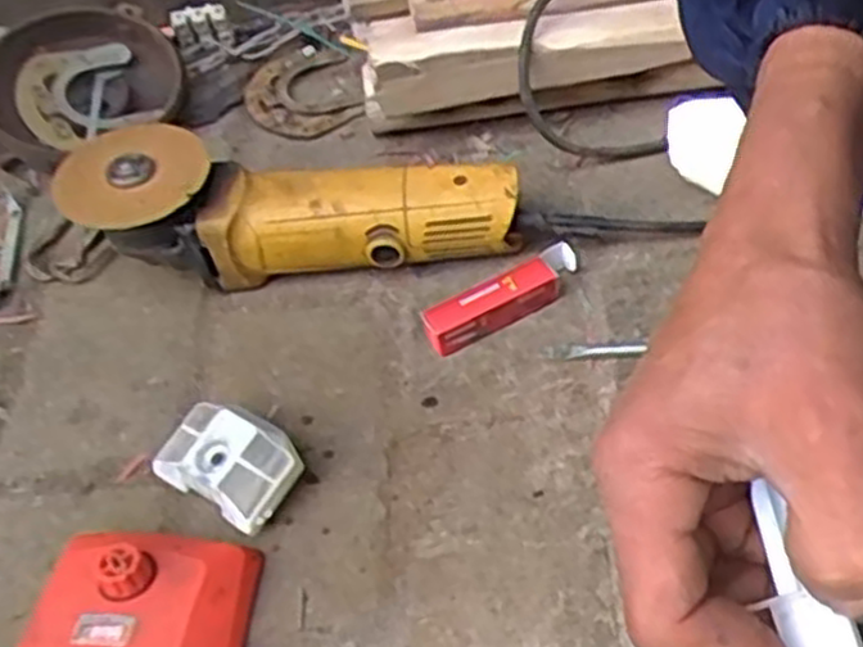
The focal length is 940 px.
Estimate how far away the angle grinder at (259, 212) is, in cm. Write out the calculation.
Endpoints: (49, 191), (518, 244)
Real span ≈ 30.5 cm
Apparent span = √((518 − 49)² + (244 − 191)²) = 472 px
Depth = focal length × real span ÷ apparent span = 940 × 30.5 ÷ 472 = 60.7 cm
